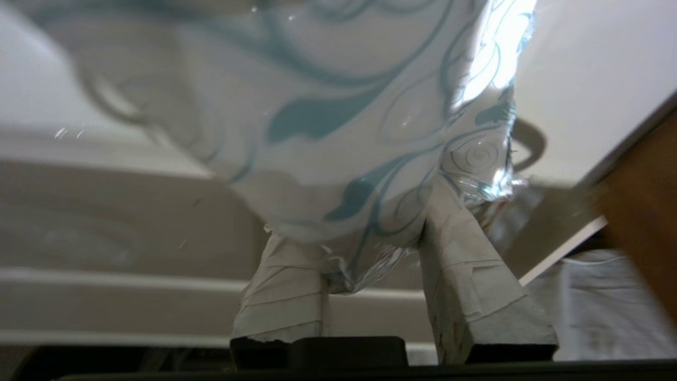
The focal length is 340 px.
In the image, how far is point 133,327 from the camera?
34.8 centimetres
